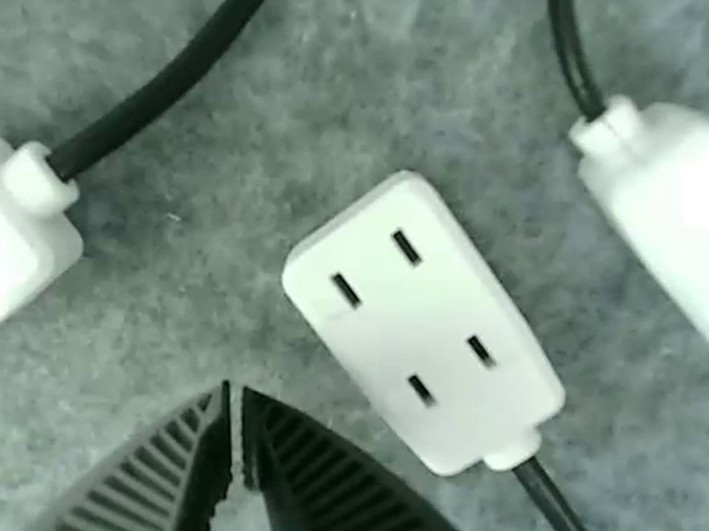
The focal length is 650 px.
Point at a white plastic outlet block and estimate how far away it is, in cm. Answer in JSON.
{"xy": [424, 326], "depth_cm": 10.9}
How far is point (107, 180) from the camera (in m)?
0.124
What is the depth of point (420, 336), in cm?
11.0
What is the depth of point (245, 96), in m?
0.119
